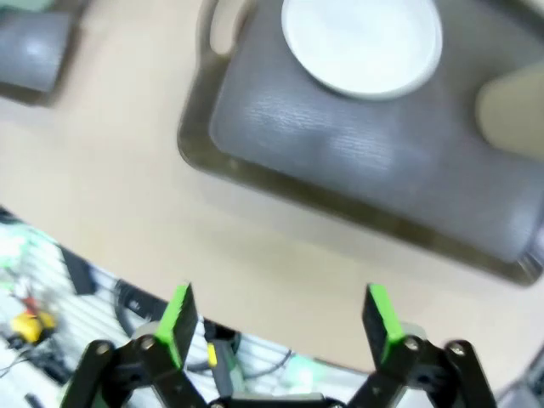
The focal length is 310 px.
Input: Measure the straight-line distance from pixel [353, 307] to pixel [167, 297].
Options: 20 centimeters | 39 centimeters
Output: 20 centimeters
Input: please estimate depth for pixel [377, 151]
Options: 5 centimeters | 11 centimeters | 2 centimeters | 25 centimeters
Output: 25 centimeters
Input: Which is farther from the spot the photo was taken from, pixel [167, 297] or pixel [113, 359]?
Options: pixel [167, 297] | pixel [113, 359]
Output: pixel [167, 297]
